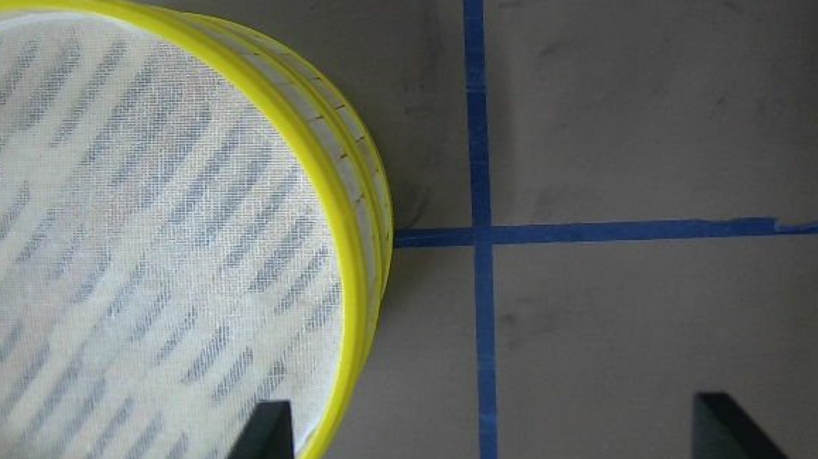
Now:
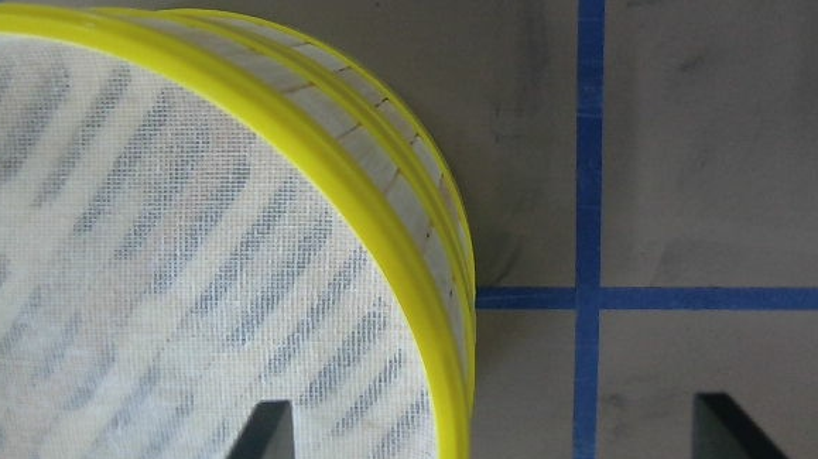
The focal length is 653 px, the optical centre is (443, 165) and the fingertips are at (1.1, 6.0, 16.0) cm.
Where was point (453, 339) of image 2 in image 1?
[359, 234]
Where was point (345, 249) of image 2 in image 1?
[281, 169]
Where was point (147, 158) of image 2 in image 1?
[137, 106]
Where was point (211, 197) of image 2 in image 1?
[183, 133]
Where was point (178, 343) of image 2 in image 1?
[159, 245]
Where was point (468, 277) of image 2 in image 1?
[379, 206]
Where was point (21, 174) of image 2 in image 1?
[43, 121]
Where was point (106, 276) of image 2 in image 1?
[105, 195]
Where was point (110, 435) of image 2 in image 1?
[106, 321]
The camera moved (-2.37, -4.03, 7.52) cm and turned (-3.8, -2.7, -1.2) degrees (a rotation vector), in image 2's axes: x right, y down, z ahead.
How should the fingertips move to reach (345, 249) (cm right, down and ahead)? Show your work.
Same point in image 1: (281, 169)
Lens distortion: small
With the camera's turn undone = (281, 169) rotated by (3.8, 2.7, 1.2) degrees = (313, 123)
Shift in y = 123 - 249 = -126 px
Pixels from centre = 123 - 165 = -42 px
Depth = (focal length * move down - pixels from centre * move ahead) / shift = (653 * (-4.03) - (-42) * 7.52) / (-126) = (-2631.59 - (-315.84)) / (-126) = -2315.75 / (-126) = 18.4 cm
Right of the camera = (x - centre x) * depth / focal length = (345 - 443) * 18.4 / 653 = -2.8 cm
Down from the camera = (y - centre y) * depth / focal length = (249 - 165) * 18.4 / 653 = 2.4 cm
From the fingertips = (right, down, depth) - fingertips = (-2.8, 2.4, 18.4) - (1.1, 6.0, 16.0) = (-3.9, -3.6, 2.4) cm
Would closing now pinch that exact spot? no
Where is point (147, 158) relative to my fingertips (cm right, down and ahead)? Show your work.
Same point in image 1: (137, 106)
Lens distortion: small
With the camera's turn undone = (137, 106) rotated by (3.8, 2.7, 1.2) degrees = (173, 58)
Shift in y = 58 - 158 = -100 px
Pixels from centre = 58 - 165 = -107 px
Depth = (focal length * move down - pixels from centre * move ahead) / shift = (653 * (-4.03) - (-107) * 7.52) / (-100) = (-2631.59 - (-804.64)) / (-100) = -1826.95 / (-100) = 18.3 cm
Right of the camera = (x - centre x) * depth / focal length = (147 - 443) * 18.3 / 653 = -8.3 cm
Down from the camera = (y - centre y) * depth / focal length = (158 - 165) * 18.3 / 653 = -0.2 cm
From the fingertips = (right, down, depth) - fingertips = (-8.3, -0.2, 18.3) - (1.1, 6.0, 16.0) = (-9.4, -6.2, 2.3) cm
Would closing now pinch that exact spot? no
